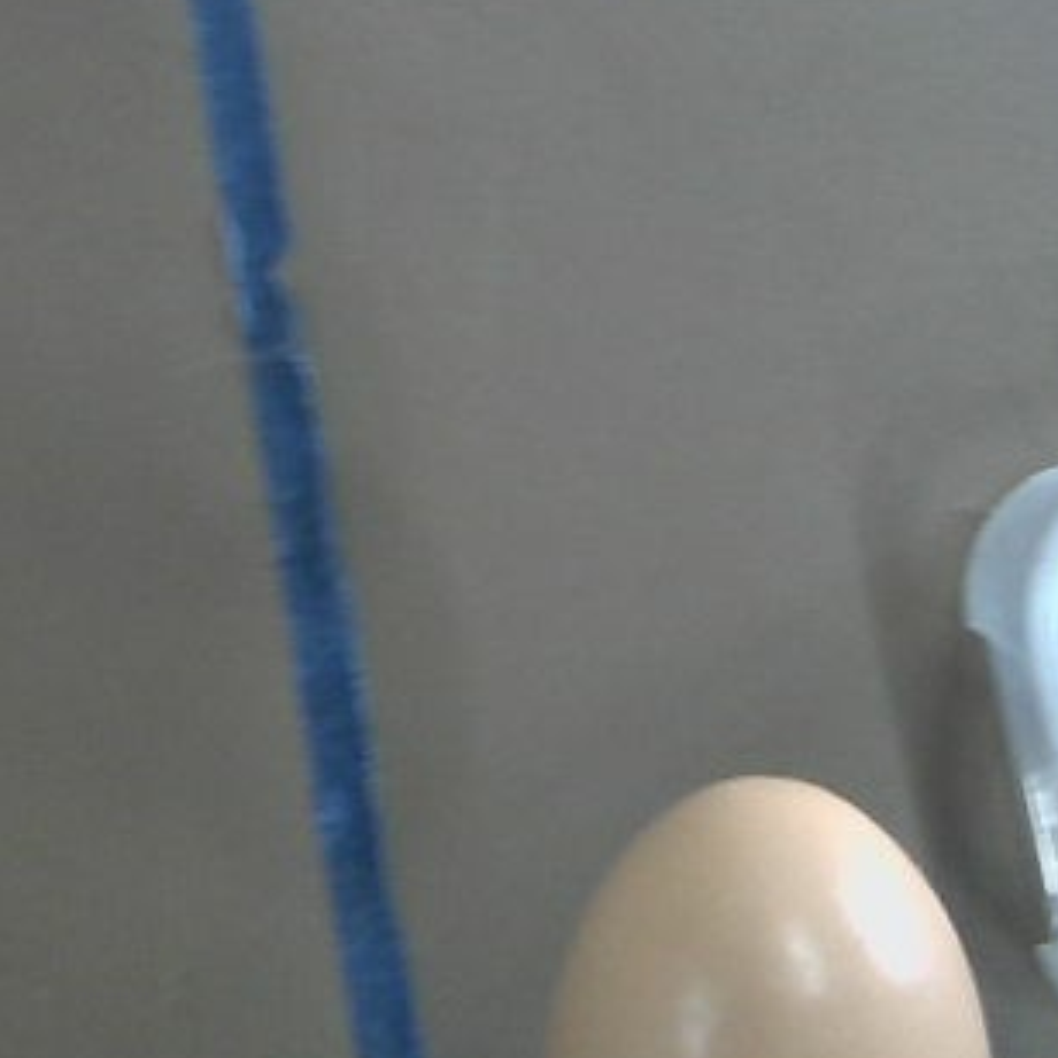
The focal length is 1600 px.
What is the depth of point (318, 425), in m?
0.25
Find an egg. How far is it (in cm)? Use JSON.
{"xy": [766, 994], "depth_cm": 14.5}
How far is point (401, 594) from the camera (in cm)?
25.2
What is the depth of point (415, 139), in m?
0.26
